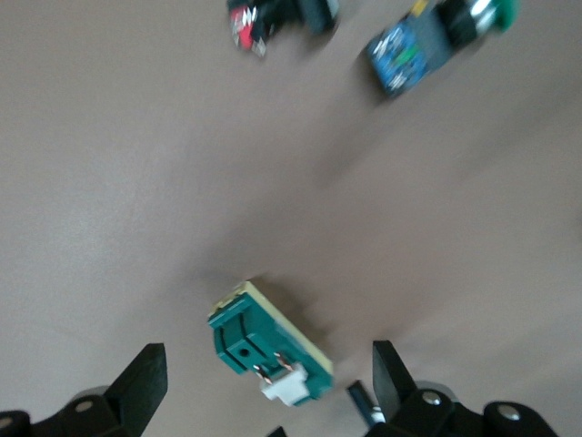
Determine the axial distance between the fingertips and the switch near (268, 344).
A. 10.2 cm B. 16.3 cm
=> A.
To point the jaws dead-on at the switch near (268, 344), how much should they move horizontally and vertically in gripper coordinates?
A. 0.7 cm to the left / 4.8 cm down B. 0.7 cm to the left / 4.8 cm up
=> A.
